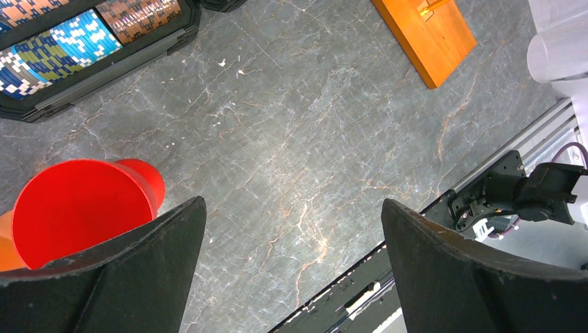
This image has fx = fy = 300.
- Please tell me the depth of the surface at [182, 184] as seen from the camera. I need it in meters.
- 0.370 m
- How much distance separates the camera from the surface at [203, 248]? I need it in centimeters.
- 38.5 cm
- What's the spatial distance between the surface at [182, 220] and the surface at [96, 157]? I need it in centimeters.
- 28.5 cm
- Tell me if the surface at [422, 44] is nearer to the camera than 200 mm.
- no
